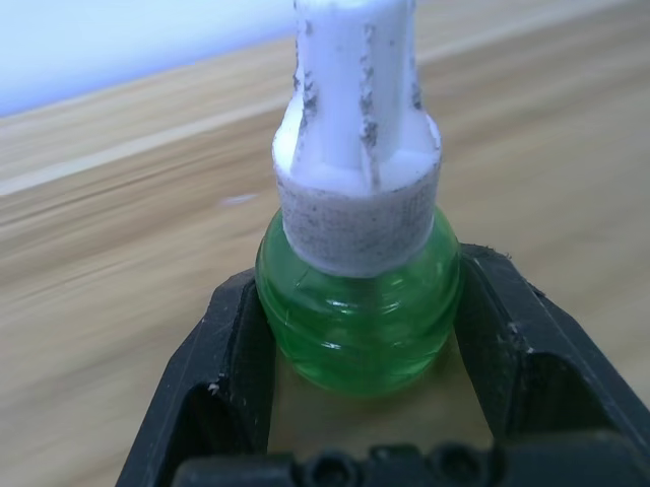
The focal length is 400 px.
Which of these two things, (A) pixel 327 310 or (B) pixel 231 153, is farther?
(B) pixel 231 153

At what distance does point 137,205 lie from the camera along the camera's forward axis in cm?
13.2

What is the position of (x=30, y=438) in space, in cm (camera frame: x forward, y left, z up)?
(8.4, 6.4, -4.3)

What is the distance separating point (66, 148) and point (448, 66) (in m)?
0.160

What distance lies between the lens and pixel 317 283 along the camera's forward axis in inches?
2.71

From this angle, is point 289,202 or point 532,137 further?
point 532,137

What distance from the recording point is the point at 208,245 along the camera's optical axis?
0.120 meters

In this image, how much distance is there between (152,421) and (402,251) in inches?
1.82

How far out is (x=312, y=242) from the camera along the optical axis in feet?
0.207

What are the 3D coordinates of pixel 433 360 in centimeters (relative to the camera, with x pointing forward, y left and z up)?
(8.5, -2.3, -2.6)

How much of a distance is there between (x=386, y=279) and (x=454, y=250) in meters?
0.020

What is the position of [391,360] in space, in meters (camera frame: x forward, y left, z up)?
(0.075, -0.012, -0.023)

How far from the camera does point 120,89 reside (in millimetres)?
177

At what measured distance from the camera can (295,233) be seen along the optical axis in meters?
0.065

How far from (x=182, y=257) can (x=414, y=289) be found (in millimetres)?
74

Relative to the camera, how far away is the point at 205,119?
16.0 centimetres

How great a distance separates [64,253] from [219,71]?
107 mm

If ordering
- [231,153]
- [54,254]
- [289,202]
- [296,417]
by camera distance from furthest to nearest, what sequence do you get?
[231,153] > [54,254] > [296,417] > [289,202]

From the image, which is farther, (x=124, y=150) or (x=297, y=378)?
(x=124, y=150)

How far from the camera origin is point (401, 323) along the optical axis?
0.072m

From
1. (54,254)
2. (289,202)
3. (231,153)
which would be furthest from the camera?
(231,153)

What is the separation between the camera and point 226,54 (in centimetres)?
19.3

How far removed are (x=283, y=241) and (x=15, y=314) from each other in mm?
85
